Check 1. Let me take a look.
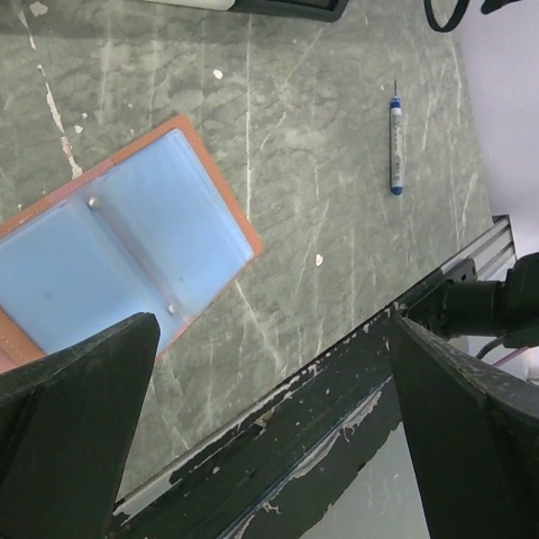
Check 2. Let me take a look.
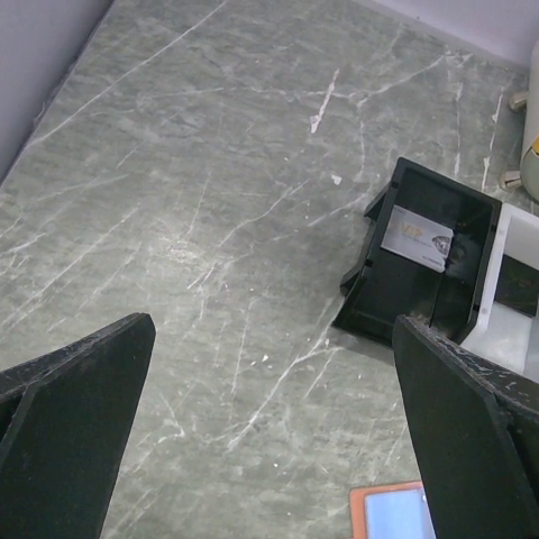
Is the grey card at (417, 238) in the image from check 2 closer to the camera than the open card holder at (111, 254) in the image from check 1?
no
